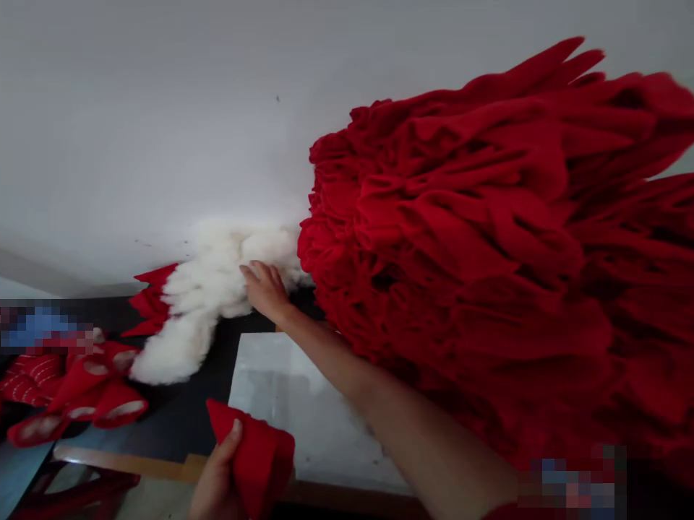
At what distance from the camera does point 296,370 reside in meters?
0.465

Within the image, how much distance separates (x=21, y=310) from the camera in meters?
0.495

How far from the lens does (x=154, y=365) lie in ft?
1.273

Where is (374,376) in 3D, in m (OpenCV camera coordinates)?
(0.027, 0.171, 0.275)

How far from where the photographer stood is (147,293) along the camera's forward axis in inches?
19.25

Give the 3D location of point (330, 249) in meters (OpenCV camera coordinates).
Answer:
(-0.022, -0.018, 0.302)

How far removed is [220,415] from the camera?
0.283 meters

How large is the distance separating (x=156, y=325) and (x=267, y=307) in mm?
383

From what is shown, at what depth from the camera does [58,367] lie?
39.4 cm

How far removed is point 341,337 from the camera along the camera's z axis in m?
0.309

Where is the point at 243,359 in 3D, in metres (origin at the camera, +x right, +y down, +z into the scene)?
(-0.228, 0.301, 0.474)

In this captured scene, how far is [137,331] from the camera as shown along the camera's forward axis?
478mm

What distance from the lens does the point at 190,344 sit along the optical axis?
1.352 feet
